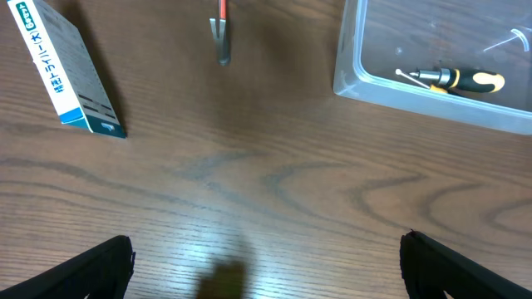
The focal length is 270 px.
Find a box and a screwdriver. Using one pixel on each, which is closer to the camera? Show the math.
Box: pixel (52, 37), depth ≈ 25.5 cm
Screwdriver: pixel (468, 80), depth ≈ 35.2 cm
Comparison: 25.5 < 35.2
Closer: box
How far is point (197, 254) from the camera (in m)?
0.316
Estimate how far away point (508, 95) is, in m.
0.381
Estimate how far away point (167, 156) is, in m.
0.320
